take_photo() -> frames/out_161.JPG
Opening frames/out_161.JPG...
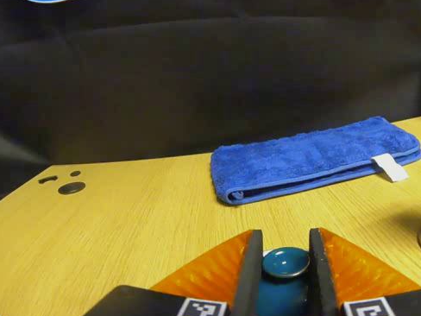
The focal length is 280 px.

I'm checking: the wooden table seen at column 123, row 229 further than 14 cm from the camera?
Yes.

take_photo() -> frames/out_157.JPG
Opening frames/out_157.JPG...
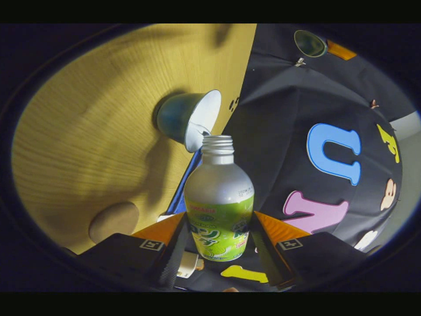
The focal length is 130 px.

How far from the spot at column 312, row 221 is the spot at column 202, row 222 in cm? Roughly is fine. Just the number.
46

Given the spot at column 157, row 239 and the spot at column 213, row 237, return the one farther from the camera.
spot at column 213, row 237

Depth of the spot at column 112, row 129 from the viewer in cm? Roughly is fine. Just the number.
9

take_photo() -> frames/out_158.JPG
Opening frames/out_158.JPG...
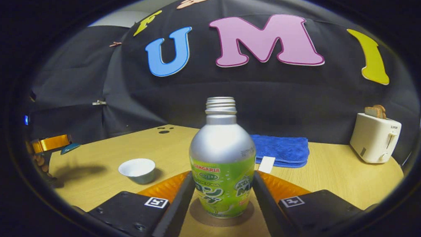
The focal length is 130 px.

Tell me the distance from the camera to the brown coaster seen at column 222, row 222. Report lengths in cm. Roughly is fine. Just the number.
11

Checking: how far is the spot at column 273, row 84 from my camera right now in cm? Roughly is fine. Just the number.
35

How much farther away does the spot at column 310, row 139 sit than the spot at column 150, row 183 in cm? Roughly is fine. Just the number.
15

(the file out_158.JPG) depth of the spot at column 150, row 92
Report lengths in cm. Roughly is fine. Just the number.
63

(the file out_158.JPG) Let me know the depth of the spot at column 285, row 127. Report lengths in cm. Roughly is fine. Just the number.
38

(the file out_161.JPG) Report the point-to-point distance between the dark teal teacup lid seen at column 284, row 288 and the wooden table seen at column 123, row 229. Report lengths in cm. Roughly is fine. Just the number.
25

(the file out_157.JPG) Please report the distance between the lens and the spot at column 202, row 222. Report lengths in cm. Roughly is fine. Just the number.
10

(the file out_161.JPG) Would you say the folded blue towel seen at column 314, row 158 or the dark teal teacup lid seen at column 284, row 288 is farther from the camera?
folded blue towel

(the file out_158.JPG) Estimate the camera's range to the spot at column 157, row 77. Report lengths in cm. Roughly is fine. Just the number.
56

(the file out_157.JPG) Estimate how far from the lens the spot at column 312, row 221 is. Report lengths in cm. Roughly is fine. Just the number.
31

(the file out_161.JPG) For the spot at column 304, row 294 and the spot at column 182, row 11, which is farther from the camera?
spot at column 182, row 11

